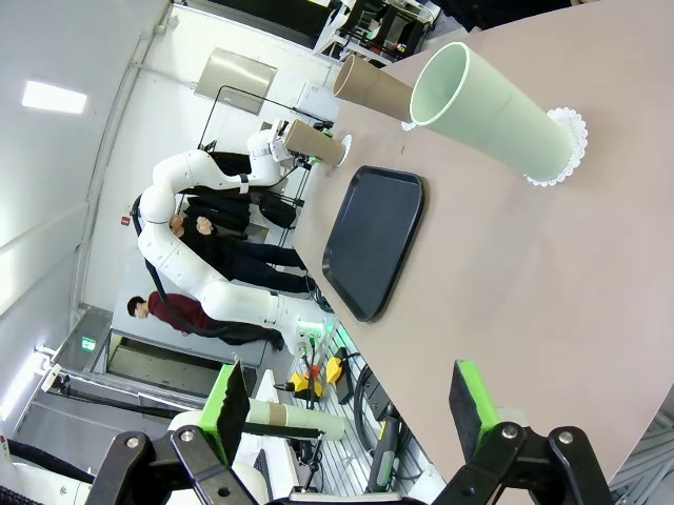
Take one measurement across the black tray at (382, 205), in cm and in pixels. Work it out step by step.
Real size ≈ 26.3 cm
Edges: (345, 303), (396, 172)
Size in the image = sqrt((396 - 345)^2 + (303 - 172)^2) = 141 px
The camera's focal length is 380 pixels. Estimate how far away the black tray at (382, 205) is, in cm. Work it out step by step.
Distance from the camera = focal length * real size / size in the image = 380 * 26.3 / 141 = 70.9 cm
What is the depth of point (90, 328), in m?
4.010
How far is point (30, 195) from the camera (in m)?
2.219
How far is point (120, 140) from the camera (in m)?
3.728
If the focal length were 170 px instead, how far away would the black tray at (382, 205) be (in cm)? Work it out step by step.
Distance from the camera = focal length * real size / size in the image = 170 * 26.3 / 141 = 31.7 cm
